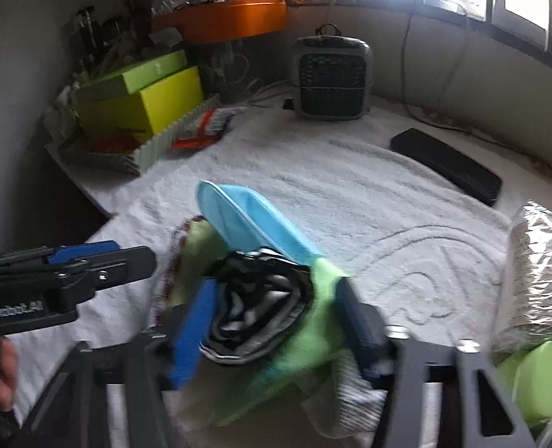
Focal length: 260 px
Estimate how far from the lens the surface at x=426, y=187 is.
approximately 9.7 inches
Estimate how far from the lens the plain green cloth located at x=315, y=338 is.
approximately 4.1 inches
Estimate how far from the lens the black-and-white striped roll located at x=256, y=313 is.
approximately 4.4 inches
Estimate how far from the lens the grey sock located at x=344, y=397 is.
approximately 3.6 inches
